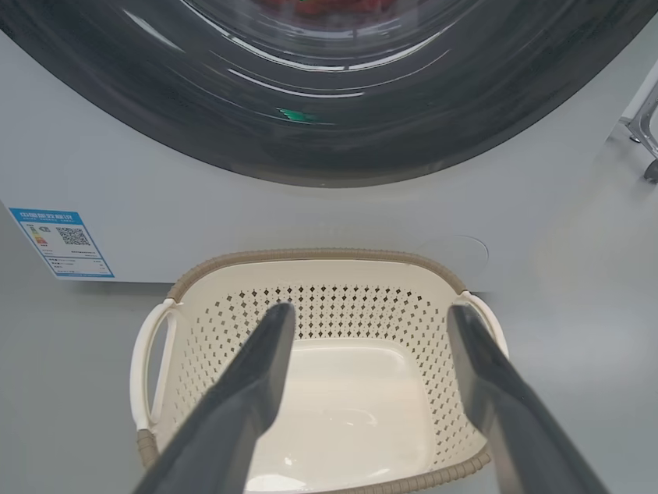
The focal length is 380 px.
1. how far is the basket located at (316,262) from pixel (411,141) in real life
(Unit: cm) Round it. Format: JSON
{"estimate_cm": 15}
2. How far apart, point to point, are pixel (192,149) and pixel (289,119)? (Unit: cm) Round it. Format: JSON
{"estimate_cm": 8}
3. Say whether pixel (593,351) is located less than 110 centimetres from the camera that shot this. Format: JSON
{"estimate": true}
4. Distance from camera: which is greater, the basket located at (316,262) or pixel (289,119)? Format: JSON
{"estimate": "basket located at (316,262)"}
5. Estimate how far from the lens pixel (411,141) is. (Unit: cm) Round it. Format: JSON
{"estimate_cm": 28}
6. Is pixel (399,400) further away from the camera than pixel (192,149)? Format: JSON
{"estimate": true}
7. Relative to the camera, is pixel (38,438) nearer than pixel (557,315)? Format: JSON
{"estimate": true}
